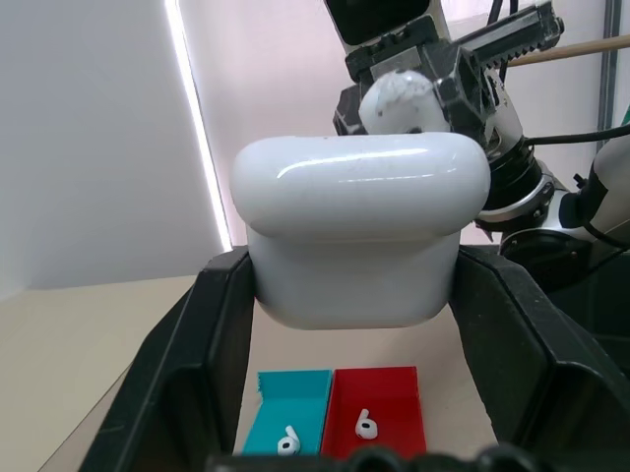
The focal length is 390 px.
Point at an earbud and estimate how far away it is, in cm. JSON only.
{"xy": [366, 428], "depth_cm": 30.5}
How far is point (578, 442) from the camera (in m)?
0.06
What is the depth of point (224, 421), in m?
0.07
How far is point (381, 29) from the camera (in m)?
0.15
